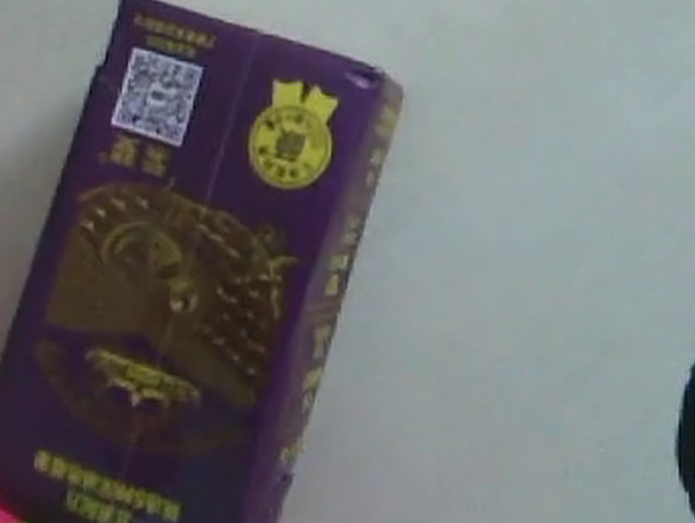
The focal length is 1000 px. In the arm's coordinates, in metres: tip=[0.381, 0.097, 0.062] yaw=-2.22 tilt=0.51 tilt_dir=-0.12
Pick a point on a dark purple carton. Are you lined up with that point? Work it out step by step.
Dark purple carton: at (192, 289)
Where the gripper would land: (389, 315)
Offset right in the image ≈ -0.026 m
Offset up in the image ≈ 0.006 m
Image right, in the arm's axes = (cos(yaw), sin(yaw)) = (cos(-2.22), sin(-2.22)) = (-0.605, -0.797)
Image up, in the arm's axes = (-sin(yaw), cos(yaw)) = (0.797, -0.605)
Move = offset right * image right + offset up * image up = -0.026 * (-0.605, -0.797) + 0.006 * (0.797, -0.605) = (0.021, 0.017) m
Goal = tip + move = (0.381, 0.097) + (0.021, 0.017) = (0.402, 0.114) m
Length of the move = sqrt(0.021^2 + 0.017^2) = 0.027 m
Lined up (within 0.02 m)? 0.027 >= 0.02, so no
